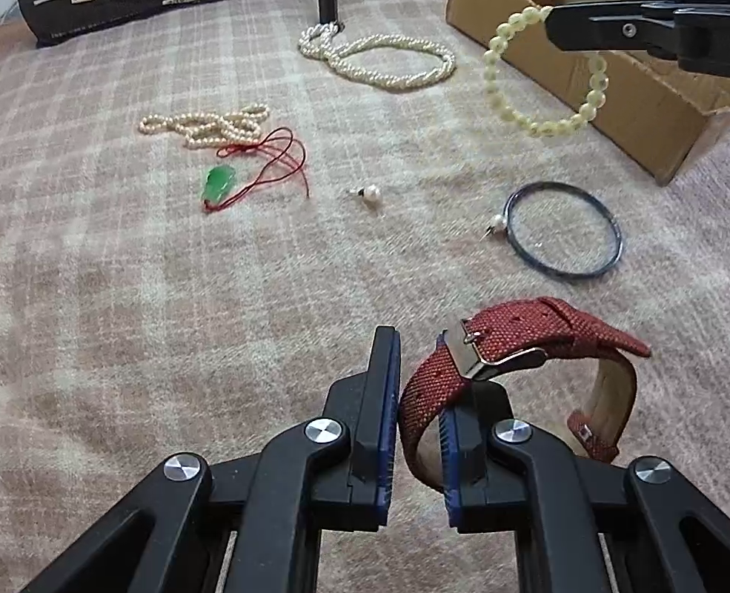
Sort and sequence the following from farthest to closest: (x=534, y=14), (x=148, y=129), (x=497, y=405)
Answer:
(x=148, y=129) > (x=534, y=14) > (x=497, y=405)

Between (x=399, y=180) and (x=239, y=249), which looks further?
(x=399, y=180)

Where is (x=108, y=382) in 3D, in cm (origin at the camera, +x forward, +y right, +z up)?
(17.8, -11.4, -4.1)

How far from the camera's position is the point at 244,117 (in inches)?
10.50

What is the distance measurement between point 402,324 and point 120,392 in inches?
5.09

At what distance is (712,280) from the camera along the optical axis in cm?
21.5

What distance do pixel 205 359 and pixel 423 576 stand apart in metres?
0.123

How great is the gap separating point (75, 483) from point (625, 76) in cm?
36.8

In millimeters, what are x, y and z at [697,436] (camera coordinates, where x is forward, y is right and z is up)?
(169, 154, -74)

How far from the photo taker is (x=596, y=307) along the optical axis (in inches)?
8.13

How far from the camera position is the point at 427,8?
0.369m

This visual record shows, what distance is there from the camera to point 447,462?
0.265 ft

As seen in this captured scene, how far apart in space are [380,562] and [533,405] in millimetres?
90

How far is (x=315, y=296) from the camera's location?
0.674 feet

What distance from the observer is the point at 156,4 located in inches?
13.57

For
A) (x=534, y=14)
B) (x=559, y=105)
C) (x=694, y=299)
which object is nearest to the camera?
(x=534, y=14)

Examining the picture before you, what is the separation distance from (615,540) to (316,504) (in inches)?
2.10

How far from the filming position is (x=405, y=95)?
0.948ft

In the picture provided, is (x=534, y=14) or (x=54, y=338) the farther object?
(x=54, y=338)

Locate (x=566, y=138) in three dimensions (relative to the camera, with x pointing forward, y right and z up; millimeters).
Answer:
(271, 134, 104)

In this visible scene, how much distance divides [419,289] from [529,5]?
22.7 cm

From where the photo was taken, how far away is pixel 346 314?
20.1 centimetres
